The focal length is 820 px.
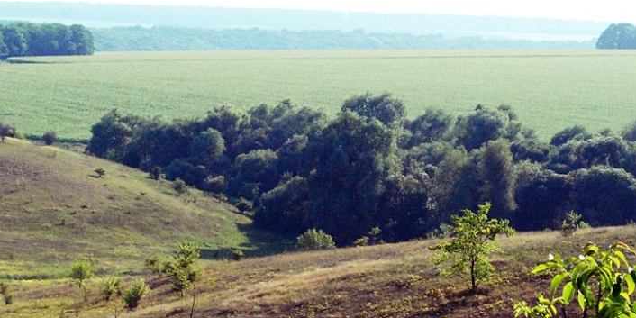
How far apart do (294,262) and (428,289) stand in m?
16.0

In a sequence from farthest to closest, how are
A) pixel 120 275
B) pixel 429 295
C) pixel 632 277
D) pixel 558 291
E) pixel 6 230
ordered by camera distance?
1. pixel 6 230
2. pixel 120 275
3. pixel 429 295
4. pixel 558 291
5. pixel 632 277

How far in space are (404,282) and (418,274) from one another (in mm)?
1380

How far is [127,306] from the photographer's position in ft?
148

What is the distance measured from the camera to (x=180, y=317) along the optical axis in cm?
3668

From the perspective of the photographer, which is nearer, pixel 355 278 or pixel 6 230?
pixel 355 278

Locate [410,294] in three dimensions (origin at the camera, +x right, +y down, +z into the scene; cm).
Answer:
(412, 605, 3666)

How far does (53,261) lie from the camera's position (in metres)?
71.7

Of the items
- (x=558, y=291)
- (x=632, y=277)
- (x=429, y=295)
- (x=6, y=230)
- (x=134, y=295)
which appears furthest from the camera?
(x=6, y=230)

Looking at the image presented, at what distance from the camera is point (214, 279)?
164 feet

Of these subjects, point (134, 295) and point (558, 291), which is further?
point (134, 295)

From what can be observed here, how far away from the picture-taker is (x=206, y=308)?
127ft

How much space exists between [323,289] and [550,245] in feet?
38.3

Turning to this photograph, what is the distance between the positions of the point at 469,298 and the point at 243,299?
11.1 meters

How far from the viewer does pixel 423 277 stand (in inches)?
1538

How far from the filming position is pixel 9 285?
200 feet

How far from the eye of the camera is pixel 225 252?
260 ft

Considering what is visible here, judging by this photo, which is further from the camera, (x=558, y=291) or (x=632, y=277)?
(x=558, y=291)

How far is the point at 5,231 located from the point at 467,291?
184 feet

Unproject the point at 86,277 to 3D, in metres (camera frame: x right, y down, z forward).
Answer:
(-15.44, 7.95, 54.27)

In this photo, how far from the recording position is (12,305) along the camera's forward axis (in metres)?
50.7

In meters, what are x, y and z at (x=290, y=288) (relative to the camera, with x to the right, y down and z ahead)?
(-1.37, 6.44, 40.53)

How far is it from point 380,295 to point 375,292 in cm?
60
